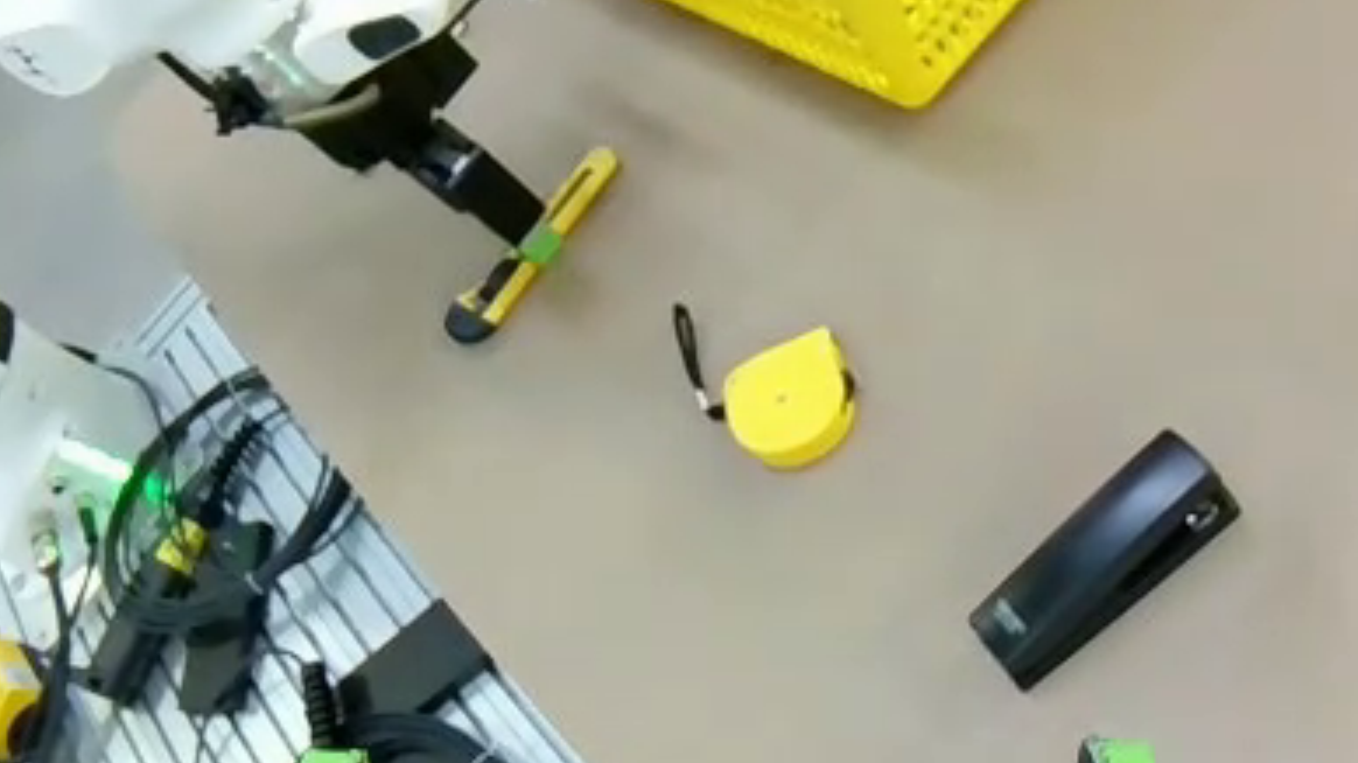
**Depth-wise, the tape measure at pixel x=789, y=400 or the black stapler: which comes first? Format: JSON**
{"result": "black stapler"}

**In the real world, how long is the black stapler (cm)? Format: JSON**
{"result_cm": 11.2}

